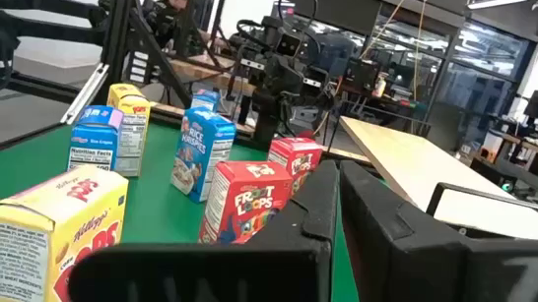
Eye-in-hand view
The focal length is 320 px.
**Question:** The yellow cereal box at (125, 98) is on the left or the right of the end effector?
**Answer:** left

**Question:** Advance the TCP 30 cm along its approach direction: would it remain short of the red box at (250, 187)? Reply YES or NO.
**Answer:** NO.

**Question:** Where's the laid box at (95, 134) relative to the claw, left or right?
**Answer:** left

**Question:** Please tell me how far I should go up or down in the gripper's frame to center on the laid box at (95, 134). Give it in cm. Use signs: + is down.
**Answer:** 7.6

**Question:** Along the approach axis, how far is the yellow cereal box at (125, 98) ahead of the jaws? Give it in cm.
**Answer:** 34.3

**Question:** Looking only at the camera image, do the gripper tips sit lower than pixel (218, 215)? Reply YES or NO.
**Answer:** NO.

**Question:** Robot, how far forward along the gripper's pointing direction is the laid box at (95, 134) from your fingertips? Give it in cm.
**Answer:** 22.0

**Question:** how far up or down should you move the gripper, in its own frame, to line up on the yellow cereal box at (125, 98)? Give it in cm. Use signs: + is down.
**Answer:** 7.2

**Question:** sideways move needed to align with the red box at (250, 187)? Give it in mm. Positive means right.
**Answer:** -82

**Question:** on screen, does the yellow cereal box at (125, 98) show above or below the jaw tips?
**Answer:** Above.

